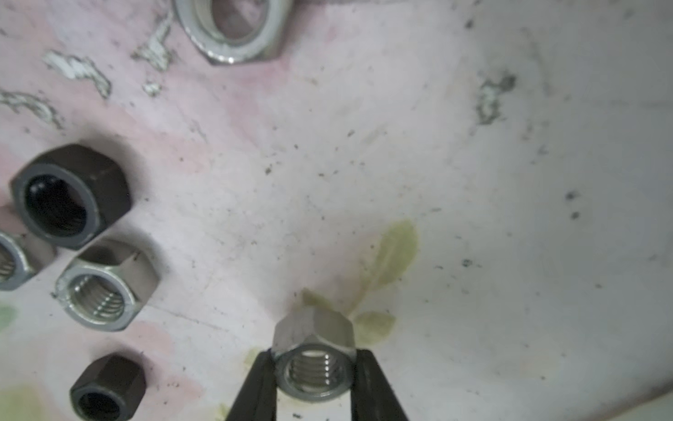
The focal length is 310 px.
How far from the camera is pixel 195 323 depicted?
106 millimetres

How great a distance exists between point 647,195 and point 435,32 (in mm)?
78

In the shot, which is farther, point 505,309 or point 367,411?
point 505,309

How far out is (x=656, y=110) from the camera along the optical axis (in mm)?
88

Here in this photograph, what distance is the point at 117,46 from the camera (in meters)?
0.071

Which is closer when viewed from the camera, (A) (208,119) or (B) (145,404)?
(A) (208,119)

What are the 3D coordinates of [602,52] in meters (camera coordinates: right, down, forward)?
(0.066, -0.037, 0.081)

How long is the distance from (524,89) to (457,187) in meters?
0.028

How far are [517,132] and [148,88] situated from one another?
0.327 ft

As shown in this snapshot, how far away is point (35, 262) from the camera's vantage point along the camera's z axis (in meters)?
0.086

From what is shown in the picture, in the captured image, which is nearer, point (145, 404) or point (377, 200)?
point (377, 200)

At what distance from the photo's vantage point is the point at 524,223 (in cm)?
9.8

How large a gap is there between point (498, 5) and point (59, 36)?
109 millimetres

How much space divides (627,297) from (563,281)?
23 mm

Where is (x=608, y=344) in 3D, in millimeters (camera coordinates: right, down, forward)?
(95, 43, 119)

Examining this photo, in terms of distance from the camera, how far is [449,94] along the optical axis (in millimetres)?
82

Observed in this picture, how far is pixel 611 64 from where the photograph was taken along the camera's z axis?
3.24 inches

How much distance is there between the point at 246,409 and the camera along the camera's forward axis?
7.1cm

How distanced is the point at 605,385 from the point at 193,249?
156 millimetres

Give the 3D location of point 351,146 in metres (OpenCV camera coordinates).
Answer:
(0.004, -0.017, 0.085)

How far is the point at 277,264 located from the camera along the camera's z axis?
98 millimetres
